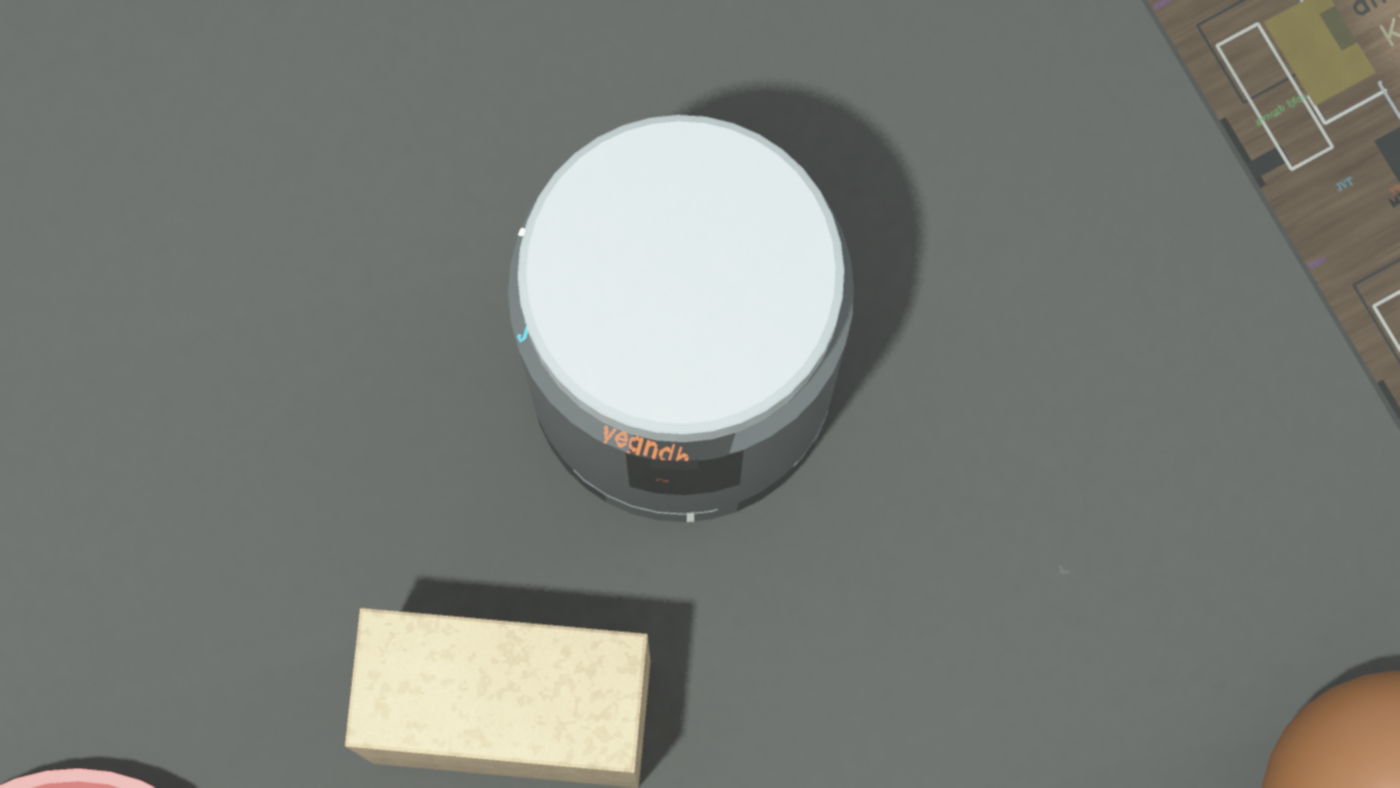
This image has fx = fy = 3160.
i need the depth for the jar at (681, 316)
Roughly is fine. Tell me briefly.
Looks like 69 cm.
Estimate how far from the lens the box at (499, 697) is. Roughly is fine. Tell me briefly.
Approximately 74 cm.
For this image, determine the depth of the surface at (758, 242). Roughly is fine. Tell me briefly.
About 70 cm from the camera.
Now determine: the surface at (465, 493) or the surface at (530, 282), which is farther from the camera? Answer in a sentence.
The surface at (465, 493) is further away.
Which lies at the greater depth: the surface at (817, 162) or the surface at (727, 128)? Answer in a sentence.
The surface at (817, 162) is further away.
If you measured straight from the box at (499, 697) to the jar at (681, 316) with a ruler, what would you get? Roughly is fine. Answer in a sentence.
That's roughly 11 cm.
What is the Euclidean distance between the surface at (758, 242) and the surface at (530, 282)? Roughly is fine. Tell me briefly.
Roughly 5 cm in a straight line.
